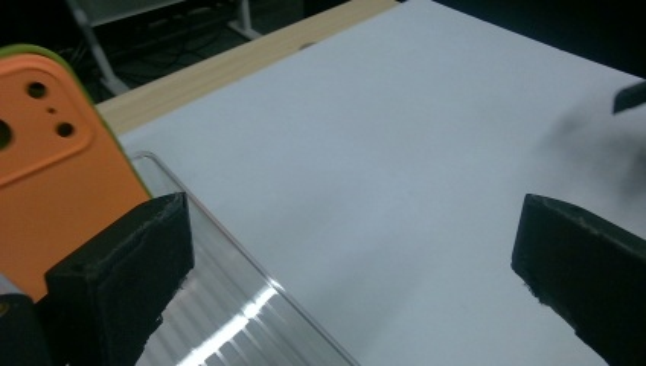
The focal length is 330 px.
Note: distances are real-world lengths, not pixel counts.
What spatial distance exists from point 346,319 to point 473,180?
18.3cm

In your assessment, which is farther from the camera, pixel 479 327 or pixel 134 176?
pixel 479 327

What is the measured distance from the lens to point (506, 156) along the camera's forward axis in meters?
0.341

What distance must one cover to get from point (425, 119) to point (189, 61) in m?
1.627

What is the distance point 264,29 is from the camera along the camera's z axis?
1.948m

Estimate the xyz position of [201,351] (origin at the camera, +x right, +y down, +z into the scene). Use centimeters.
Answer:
(-7.7, 10.6, 20.8)

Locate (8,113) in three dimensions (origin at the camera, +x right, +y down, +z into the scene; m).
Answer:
(-0.143, -0.032, 0.149)

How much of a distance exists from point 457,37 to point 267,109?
0.323m

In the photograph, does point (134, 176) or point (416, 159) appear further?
point (416, 159)

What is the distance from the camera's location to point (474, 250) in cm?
26.7

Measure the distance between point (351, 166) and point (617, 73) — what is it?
427 mm

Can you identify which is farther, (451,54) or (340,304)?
(451,54)

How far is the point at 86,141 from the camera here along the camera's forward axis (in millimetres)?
171

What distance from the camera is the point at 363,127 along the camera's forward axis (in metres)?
0.355

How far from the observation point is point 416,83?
413 millimetres

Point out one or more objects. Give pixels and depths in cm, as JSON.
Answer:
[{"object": "phone", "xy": [52, 160], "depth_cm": 16.5}]

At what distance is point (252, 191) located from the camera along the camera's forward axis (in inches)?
11.43

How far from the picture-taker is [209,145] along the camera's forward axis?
322mm
